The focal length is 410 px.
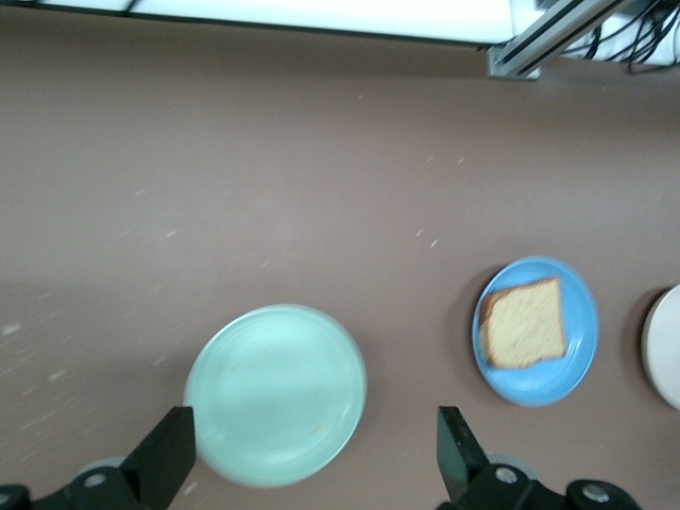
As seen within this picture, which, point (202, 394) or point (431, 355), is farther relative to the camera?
point (431, 355)

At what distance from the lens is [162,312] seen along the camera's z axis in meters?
0.460

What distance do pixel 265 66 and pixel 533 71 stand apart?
0.391m

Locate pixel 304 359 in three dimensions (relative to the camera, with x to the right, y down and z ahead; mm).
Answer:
(-47, 120, 493)

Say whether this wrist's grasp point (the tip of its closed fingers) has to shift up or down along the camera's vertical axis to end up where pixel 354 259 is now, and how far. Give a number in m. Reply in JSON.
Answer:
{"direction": "up", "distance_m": 0.062}

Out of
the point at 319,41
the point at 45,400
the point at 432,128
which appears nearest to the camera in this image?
the point at 45,400

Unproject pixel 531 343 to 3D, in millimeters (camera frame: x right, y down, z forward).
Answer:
(253, 113, 550)

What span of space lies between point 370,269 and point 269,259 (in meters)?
0.128

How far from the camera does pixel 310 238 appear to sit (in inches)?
20.03

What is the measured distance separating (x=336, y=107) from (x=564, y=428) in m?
0.554

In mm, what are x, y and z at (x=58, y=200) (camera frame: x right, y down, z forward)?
(-305, -63, 438)

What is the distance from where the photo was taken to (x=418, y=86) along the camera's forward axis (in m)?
0.557

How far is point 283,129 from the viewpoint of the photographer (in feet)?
1.659

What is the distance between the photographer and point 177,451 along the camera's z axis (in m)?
0.134

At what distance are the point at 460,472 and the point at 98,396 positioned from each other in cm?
44.6

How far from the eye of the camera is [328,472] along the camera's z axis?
501 mm

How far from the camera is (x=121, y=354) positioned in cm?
44.7

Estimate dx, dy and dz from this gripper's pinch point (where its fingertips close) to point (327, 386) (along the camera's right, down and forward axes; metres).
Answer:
(-0.009, 0.091, 0.333)

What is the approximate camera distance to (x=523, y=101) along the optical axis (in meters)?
0.600

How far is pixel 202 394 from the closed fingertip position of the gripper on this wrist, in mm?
338

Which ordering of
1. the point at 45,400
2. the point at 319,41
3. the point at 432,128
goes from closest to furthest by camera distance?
1. the point at 45,400
2. the point at 319,41
3. the point at 432,128

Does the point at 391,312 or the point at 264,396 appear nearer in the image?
the point at 264,396

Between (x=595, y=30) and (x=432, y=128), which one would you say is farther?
(x=595, y=30)

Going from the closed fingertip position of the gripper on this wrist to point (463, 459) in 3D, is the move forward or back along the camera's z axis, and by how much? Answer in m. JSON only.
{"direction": "back", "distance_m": 0.050}

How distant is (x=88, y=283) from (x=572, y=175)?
66.2 centimetres

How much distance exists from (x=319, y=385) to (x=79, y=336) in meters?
0.269

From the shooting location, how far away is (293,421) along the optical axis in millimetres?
486
